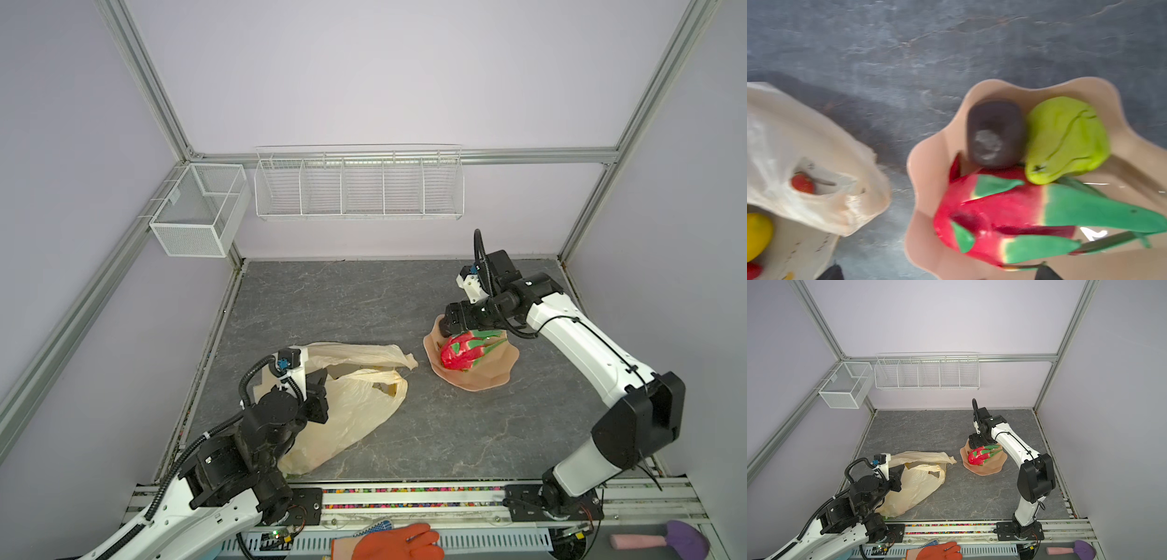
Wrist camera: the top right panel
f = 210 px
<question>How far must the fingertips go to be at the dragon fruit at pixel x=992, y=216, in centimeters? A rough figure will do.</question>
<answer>9 centimeters from the fingertips.</answer>
